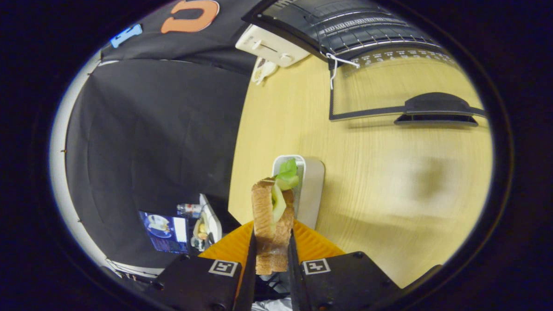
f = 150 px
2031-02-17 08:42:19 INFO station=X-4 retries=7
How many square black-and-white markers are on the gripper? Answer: Two markers
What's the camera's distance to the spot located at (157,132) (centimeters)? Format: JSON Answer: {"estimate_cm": 58.3}
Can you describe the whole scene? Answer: Seen through a round fisheye view, a gripper with orange and black parts holds a sandwich-like item above a light wood table, with a pale container just behind it. Dark material covers the left side, where a blue printed item and some other small things sit near the bottom. A black wire rack or basket stands at the top right, and an orange curved object is at the top left.
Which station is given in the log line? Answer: The station in the log line is X-4.
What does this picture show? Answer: A gripper holds what looks like a sandwich with brown bread and a green leafy filling, next to a pale container on a light wood table.
